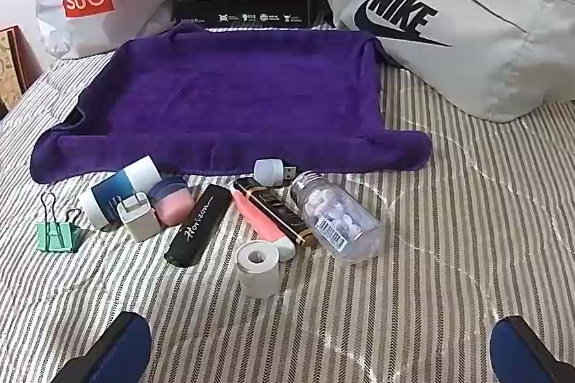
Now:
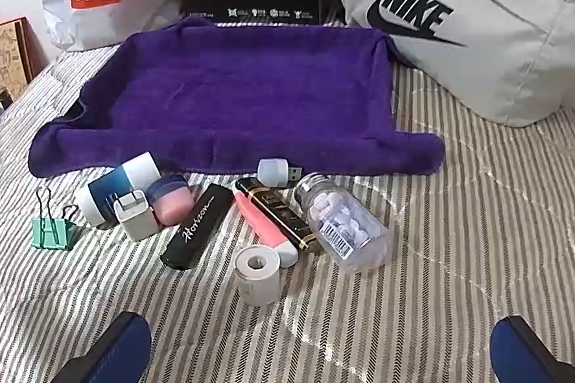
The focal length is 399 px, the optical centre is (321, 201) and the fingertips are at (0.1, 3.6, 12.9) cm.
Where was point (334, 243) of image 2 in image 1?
[329, 236]
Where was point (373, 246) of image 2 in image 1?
[366, 239]
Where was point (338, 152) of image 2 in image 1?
[331, 150]
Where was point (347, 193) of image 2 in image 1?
[340, 189]
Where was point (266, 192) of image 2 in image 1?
[262, 190]
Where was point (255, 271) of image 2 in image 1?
[255, 265]
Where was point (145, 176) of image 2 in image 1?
[146, 179]
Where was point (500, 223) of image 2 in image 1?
[487, 215]
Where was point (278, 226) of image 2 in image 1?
[275, 222]
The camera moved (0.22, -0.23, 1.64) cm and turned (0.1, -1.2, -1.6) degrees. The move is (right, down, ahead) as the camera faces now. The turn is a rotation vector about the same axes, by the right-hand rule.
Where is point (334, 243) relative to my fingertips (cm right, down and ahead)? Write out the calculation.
Same point in image 1: (329, 236)
Lens distortion: small
With the camera's turn undone = (329, 236) rotated by (-0.1, 1.2, 1.6) degrees = (336, 237)
Parallax in y = 237 − 243 = -6 px, too small to triangulate
Depth by eye ≈ 26.5 cm
Right of the camera = (x − centre x) × depth ÷ focal length = (334 − 321) × 26.5 ÷ 399 = 0.9 cm
Down from the camera = (y − centre y) × depth ÷ focal length = (243 − 201) × 26.5 ÷ 399 = 2.8 cm
From the fingertips = (right, down, depth) − fingertips = (0.9, 2.8, 26.5) − (0.1, 3.6, 12.9) = (0.8, -0.8, 13.6) cm
Would closing now pinch that exact spot? no
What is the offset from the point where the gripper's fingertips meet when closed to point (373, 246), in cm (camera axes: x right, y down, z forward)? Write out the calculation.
Same point in image 1: (366, 239)
Lens distortion: small
With the camera's turn undone = (366, 239) rotated by (-0.1, 1.2, 1.6) degrees = (373, 241)
Parallax in y = 241 − 246 = -5 px, too small to triangulate
Depth by eye ≈ 26.0 cm
Right of the camera = (x − centre x) × depth ÷ focal length = (373 − 321) × 26.0 ÷ 399 = 3.4 cm
Down from the camera = (y − centre y) × depth ÷ focal length = (246 − 201) × 26.0 ÷ 399 = 2.9 cm
From the fingertips = (right, down, depth) − fingertips = (3.4, 2.9, 26.0) − (0.1, 3.6, 12.9) = (3.3, -0.7, 13.1) cm
Would closing now pinch that exact spot? no
